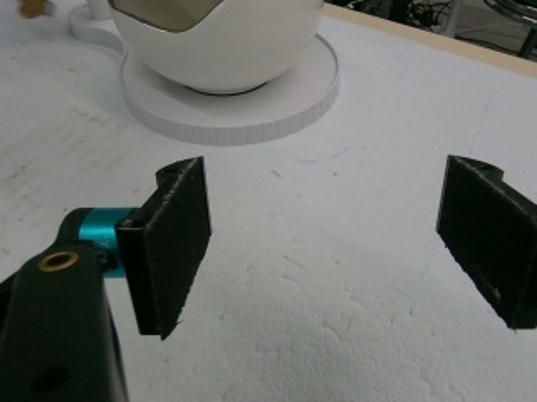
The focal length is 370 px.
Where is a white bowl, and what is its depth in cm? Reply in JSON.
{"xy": [242, 44], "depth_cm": 20.1}
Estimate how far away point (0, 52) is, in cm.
30.3
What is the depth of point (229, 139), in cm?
23.5
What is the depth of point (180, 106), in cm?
24.3
